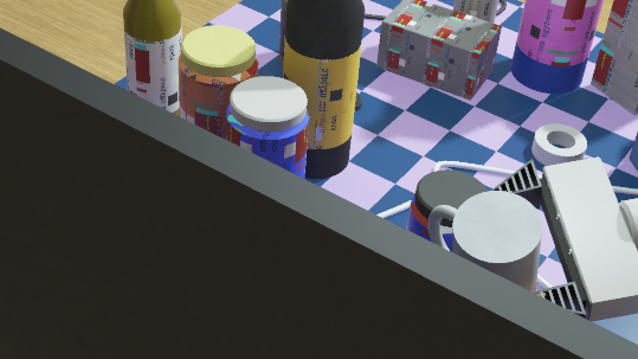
1. Measure the bottle near [153, 36] to the box near [438, 46], straight line.
A. 0.62 meters B. 0.33 meters
B.
2. please estimate depth for the surface at [394, 21]
A. 1.27 meters B. 0.79 meters C. 3.27 meters D. 2.04 meters
A.
3. hey which is further back, the surface at [6, 25] or the surface at [469, 26]
A. the surface at [469, 26] B. the surface at [6, 25]
B.
4. Estimate the distance between the camera and the surface at [372, 36].
A. 1.37 meters B. 0.84 meters
A.
5. Say the depth of the bottle near [153, 36].
A. 2.56 meters B. 0.74 meters C. 1.70 meters D. 1.12 meters
D.
